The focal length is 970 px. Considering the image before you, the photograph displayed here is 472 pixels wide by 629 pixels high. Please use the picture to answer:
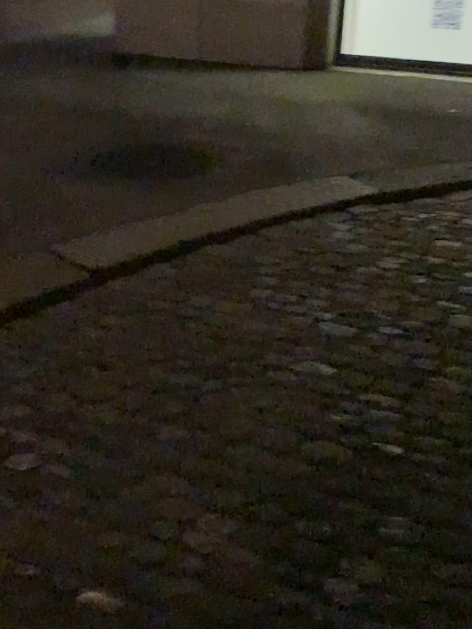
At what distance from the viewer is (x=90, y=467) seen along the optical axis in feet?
7.89

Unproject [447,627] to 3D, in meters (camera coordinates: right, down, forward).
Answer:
(0.40, 0.59, 1.87)

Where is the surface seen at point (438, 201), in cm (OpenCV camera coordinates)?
(90, -50, 430)

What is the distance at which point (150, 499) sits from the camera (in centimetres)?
228

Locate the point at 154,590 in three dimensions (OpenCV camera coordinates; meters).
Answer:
(-0.16, 0.56, 1.99)

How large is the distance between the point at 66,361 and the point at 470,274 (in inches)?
59.0

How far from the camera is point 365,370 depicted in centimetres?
285

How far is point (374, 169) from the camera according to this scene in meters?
4.73

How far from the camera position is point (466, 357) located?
2914 millimetres

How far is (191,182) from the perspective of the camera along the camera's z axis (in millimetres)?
4414

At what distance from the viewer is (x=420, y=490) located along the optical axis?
2.30m

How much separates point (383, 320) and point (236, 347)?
0.51m

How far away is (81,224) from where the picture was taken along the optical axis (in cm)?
389

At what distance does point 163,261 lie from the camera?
3646 millimetres
